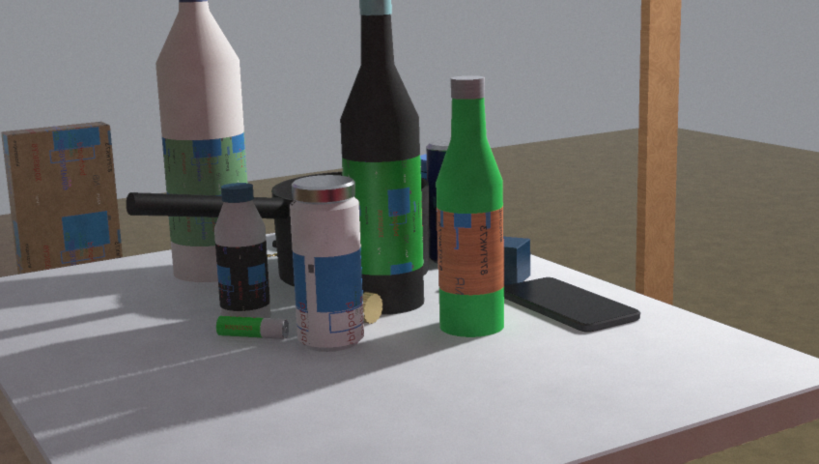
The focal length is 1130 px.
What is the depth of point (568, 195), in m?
5.422
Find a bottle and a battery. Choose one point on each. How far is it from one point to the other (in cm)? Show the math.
Bottle: at (469, 220), depth ≈ 99.9 cm
Battery: at (252, 327), depth ≈ 103.3 cm
Difference across the image ≈ 21.9 cm
Depth difference = 103.3 − 99.9 = 3.4 cm
Straight-line distance = √(difference across the image² + depth difference²) = √(21.9² + 3.4²) = 22.2 cm
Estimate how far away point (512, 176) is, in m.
5.909
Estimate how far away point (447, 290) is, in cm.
102.5
